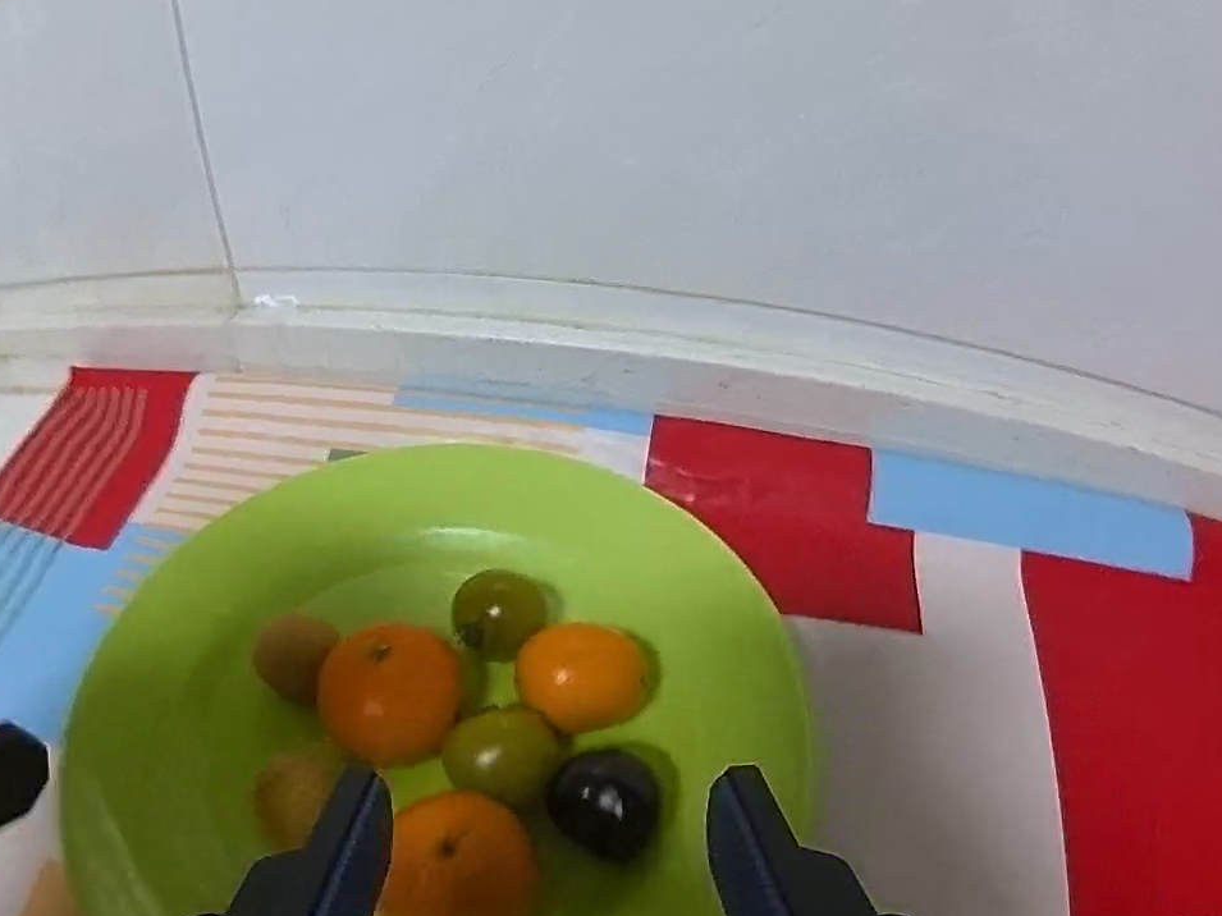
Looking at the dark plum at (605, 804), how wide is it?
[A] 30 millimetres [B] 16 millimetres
A
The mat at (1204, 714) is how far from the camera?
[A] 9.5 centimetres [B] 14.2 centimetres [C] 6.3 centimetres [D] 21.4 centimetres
D
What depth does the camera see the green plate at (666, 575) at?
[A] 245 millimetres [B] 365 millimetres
A
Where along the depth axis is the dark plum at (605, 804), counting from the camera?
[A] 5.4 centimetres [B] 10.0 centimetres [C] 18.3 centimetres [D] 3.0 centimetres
C
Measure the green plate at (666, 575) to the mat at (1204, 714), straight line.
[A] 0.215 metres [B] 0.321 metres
A
